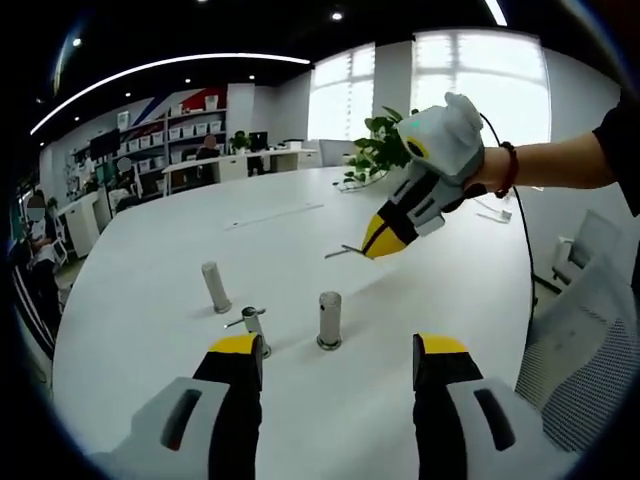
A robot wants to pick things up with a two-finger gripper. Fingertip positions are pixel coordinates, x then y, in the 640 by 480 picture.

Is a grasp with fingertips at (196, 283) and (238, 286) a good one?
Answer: Yes

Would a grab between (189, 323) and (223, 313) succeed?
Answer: No

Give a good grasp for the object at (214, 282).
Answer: [[200, 291], [230, 281]]

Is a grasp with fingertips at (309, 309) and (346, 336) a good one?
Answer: Yes

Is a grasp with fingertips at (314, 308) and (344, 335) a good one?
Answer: Yes

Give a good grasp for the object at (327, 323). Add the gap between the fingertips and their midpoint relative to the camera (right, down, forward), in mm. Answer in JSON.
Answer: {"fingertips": [[308, 320], [351, 322]], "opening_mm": 41, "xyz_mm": [-3, 75, 193]}

